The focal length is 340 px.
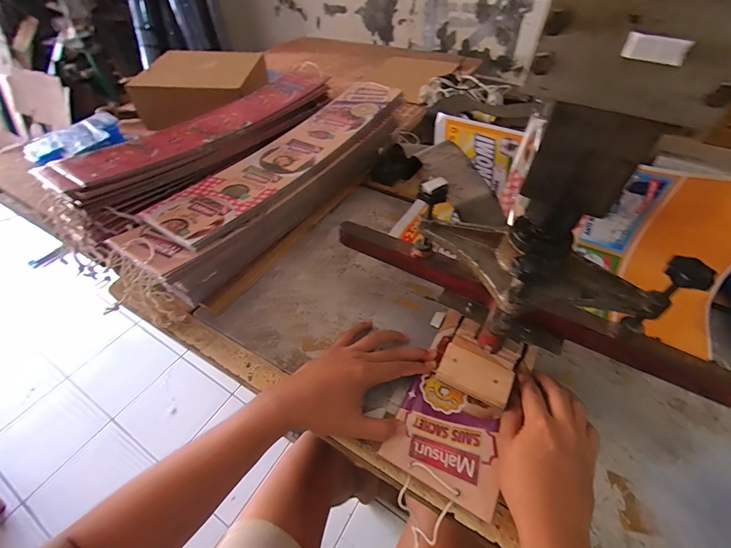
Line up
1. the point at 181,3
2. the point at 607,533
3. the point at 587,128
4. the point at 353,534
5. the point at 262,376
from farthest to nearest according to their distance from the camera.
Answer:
1. the point at 181,3
2. the point at 353,534
3. the point at 262,376
4. the point at 607,533
5. the point at 587,128

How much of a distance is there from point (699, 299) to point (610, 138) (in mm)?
435

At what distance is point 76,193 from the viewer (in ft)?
1.537

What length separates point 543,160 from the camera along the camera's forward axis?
0.270 m

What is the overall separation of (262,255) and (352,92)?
0.451 m

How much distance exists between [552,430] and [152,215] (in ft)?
1.863

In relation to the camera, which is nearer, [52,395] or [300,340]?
[300,340]

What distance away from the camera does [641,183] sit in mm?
470

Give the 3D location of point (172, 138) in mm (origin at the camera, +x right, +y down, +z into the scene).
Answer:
(-338, -238, 590)

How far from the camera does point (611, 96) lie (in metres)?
0.219

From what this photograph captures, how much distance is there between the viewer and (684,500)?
0.336 meters

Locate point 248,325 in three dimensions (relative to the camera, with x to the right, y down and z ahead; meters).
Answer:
(-0.163, 0.071, 0.469)

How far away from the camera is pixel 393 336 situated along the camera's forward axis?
442 mm

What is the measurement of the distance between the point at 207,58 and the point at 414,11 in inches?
42.61

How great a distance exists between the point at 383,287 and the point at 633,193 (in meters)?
0.388

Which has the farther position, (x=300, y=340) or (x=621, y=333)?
(x=300, y=340)

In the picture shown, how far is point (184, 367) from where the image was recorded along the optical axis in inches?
55.15

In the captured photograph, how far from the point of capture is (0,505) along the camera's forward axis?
1.081 meters

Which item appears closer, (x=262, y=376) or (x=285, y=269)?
(x=262, y=376)

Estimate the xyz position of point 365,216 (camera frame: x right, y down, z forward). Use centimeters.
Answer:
(0.0, -10.7, 62.7)

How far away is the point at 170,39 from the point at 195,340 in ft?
6.675

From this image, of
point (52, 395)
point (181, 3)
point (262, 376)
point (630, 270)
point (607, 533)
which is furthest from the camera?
point (181, 3)

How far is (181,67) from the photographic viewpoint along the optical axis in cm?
88.1
